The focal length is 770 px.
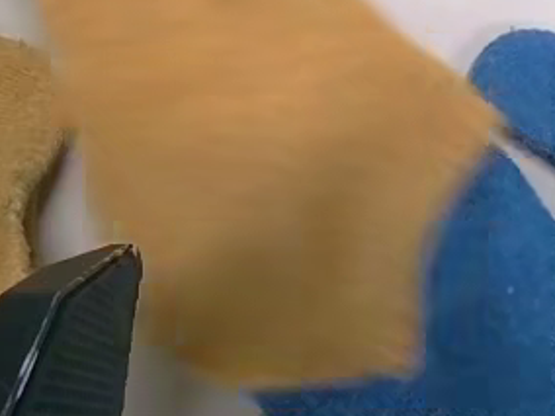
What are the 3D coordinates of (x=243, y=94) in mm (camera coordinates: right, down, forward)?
(-7, -25, 168)

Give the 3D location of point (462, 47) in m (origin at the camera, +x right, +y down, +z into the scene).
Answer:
(0.055, -0.048, 0.228)

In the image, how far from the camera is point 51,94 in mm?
176

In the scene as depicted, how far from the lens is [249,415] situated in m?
0.146

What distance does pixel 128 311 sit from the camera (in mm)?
99

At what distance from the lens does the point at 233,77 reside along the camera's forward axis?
171 mm

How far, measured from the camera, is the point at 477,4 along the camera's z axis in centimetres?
24.3

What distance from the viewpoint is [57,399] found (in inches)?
2.83

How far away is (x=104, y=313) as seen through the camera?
8.9 cm

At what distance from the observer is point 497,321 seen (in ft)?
0.527

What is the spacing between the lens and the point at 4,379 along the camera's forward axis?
0.221 ft
